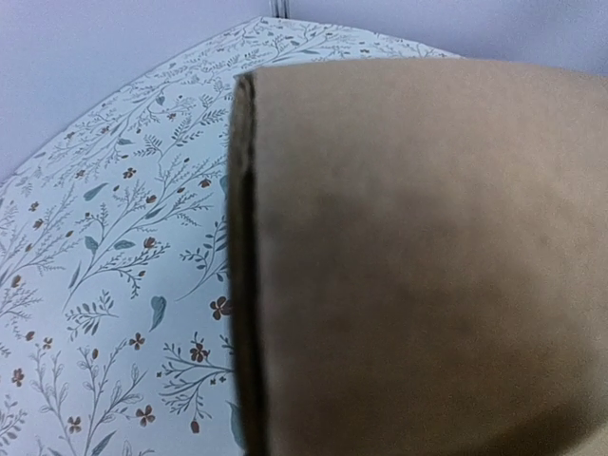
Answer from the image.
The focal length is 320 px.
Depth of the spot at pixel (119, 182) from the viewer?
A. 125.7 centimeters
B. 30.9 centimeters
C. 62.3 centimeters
B. 30.9 centimeters
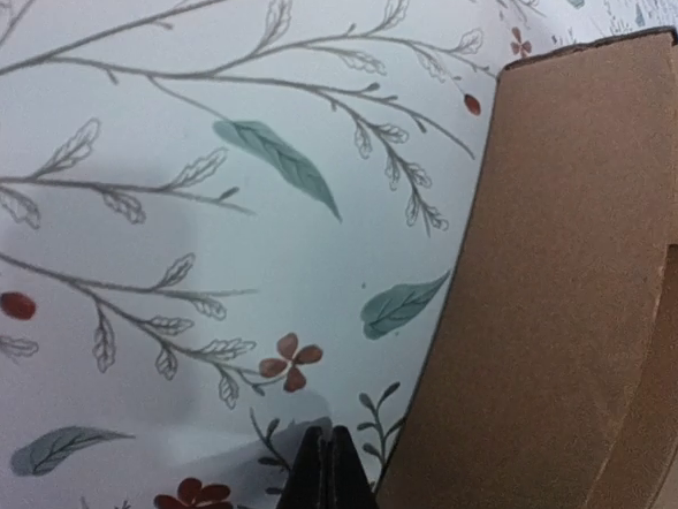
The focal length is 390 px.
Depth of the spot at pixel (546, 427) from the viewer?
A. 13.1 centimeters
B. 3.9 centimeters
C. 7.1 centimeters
C. 7.1 centimeters
